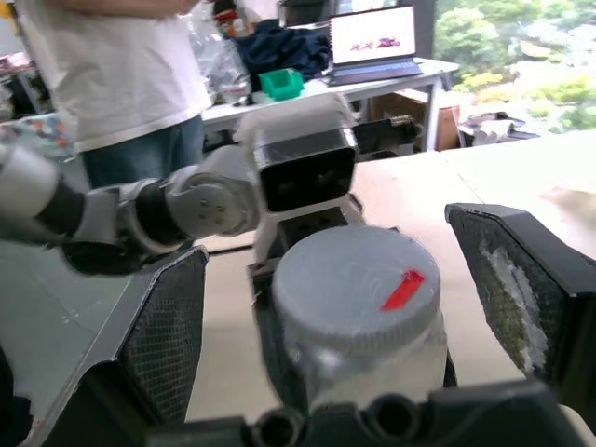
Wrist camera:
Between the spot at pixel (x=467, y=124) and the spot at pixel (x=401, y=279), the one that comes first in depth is the spot at pixel (x=401, y=279).
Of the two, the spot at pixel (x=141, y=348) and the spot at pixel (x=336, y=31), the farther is the spot at pixel (x=336, y=31).
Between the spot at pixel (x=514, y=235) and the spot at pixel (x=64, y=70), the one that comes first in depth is the spot at pixel (x=514, y=235).
